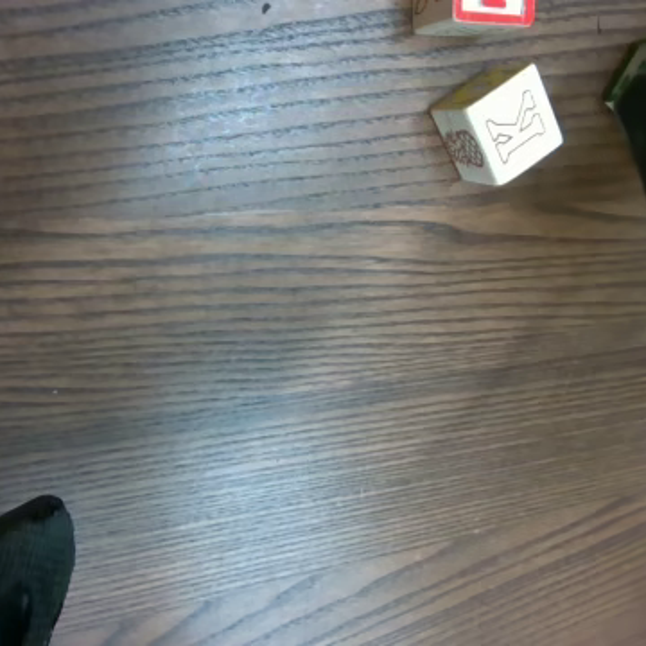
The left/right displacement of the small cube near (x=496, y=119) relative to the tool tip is 4.3 cm to the right.
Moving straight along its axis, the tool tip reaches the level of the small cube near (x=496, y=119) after 13.4 cm.
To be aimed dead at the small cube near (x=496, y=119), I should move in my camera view up.
